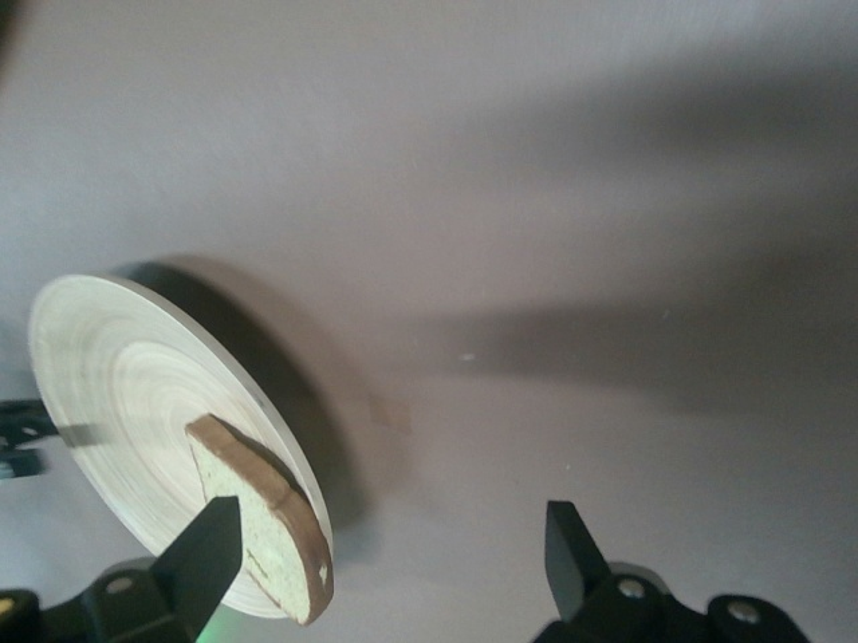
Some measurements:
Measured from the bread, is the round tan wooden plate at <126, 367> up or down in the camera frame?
Up
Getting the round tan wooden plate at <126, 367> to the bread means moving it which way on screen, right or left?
Right
